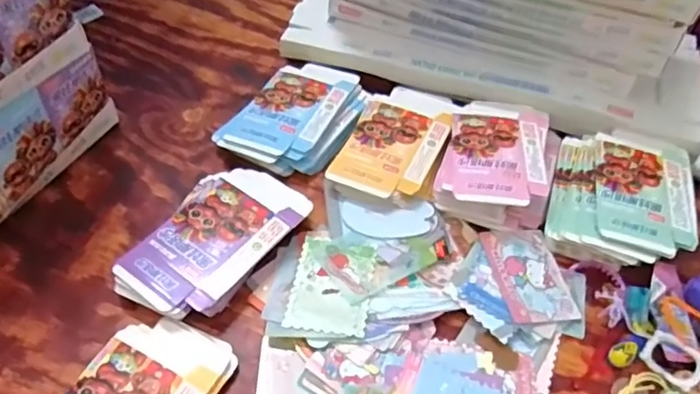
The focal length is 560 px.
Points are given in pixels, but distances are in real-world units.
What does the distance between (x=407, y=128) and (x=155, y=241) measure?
0.259m

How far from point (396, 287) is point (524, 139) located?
19.7 centimetres

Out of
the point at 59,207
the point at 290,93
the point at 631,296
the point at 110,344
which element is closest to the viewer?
the point at 110,344

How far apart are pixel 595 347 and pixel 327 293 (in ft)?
0.715

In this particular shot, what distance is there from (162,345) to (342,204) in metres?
0.192

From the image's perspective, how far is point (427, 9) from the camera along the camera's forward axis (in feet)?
1.864

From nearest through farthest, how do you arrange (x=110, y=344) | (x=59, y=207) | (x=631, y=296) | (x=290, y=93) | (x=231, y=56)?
(x=110, y=344), (x=631, y=296), (x=59, y=207), (x=290, y=93), (x=231, y=56)

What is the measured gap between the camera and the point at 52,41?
44.6cm

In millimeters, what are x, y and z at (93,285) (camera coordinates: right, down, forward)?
(-207, 71, 452)

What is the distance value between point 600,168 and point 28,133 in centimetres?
50.1

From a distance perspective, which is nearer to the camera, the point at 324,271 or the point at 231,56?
the point at 324,271

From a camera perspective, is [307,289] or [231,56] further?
[231,56]

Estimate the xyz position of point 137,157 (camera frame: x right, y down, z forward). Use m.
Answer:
(-0.205, -0.038, 0.539)

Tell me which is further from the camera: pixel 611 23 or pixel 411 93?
pixel 411 93

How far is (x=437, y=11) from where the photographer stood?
0.568 meters

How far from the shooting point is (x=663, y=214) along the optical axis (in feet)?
1.602

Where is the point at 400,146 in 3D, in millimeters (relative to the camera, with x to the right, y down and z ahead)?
(49, -49, 538)

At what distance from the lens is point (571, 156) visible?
0.544 metres

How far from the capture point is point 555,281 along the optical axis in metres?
0.476

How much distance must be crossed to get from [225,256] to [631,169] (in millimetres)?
373

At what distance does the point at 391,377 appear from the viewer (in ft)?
1.342

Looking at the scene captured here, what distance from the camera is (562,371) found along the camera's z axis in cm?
43.1

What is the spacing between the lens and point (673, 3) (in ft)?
1.577
